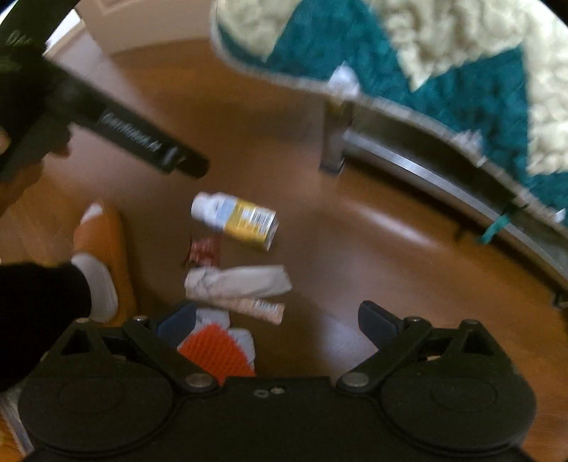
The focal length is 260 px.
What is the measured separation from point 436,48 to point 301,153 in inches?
12.66

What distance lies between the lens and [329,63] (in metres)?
0.192

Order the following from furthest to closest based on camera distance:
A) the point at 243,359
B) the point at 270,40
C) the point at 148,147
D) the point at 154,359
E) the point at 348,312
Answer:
the point at 348,312 > the point at 243,359 > the point at 270,40 > the point at 148,147 > the point at 154,359

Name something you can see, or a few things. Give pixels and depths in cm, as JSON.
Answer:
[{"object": "printed stick wrapper", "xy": [259, 307], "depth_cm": 36.7}, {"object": "crumpled white paper", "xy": [238, 282], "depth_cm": 37.0}]

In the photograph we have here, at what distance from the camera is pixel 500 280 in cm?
33.9

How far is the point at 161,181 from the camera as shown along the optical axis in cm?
46.2

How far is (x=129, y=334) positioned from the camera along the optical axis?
0.073 m

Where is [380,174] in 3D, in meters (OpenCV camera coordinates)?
(0.170, -0.115, 0.418)

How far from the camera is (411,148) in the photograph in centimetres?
30.5

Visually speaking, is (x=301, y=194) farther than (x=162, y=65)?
No

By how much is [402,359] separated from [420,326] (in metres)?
0.023

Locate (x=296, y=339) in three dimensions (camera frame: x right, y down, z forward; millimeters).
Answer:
(23, 140, 360)

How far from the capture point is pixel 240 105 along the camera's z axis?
0.496 metres

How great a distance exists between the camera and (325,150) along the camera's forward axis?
0.374 metres

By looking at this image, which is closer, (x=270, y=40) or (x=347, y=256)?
(x=270, y=40)

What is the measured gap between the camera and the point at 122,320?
1.215 feet

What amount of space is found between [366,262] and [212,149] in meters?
0.341

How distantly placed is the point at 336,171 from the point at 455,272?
25.7cm
